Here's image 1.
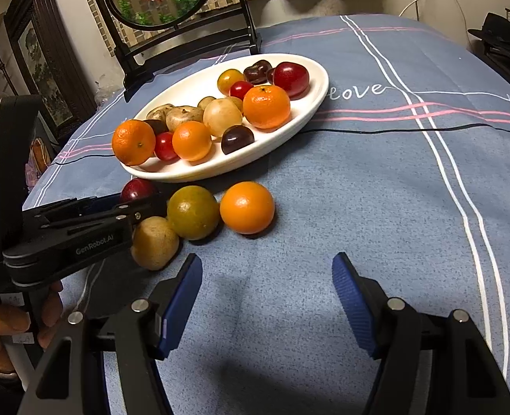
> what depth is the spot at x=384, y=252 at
12.8cm.
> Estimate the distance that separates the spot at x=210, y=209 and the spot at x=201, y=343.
8.9cm.
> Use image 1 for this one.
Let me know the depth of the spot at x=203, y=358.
12.0cm.
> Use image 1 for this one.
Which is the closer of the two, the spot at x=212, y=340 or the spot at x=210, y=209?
The spot at x=212, y=340.
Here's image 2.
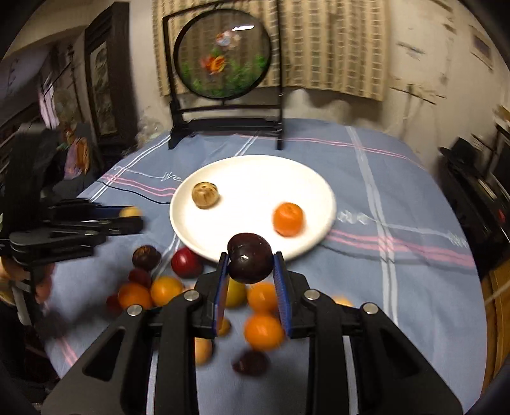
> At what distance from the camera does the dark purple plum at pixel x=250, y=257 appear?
11.1cm.
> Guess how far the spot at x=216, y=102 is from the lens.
117.3cm.
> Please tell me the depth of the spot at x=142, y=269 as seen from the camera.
21.9cm.
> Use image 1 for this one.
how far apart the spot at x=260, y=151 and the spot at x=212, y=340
13.7cm.
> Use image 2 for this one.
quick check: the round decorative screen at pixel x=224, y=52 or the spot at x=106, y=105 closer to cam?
The round decorative screen at pixel x=224, y=52.
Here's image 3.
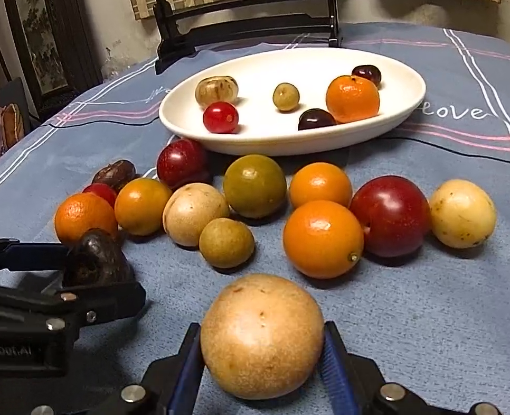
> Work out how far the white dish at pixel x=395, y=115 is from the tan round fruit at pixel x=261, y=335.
18.4cm.
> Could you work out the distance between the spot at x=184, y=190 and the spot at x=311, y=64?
27.9cm.
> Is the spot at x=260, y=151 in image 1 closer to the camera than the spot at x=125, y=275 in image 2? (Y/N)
Y.
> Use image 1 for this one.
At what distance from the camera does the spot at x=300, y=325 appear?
11.9cm.
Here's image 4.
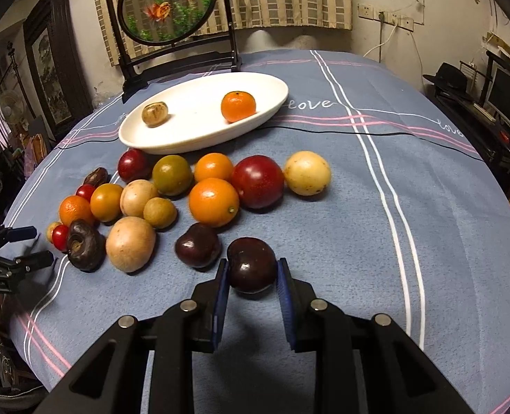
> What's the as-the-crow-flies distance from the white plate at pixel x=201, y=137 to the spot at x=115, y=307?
17.1cm.
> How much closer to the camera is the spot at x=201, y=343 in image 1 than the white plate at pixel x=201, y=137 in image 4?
7.0cm.
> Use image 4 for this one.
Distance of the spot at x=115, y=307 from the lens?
12.5cm.
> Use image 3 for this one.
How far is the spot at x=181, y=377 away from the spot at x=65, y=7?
181.4cm.
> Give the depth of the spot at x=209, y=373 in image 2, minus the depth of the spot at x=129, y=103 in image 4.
-31.8cm.
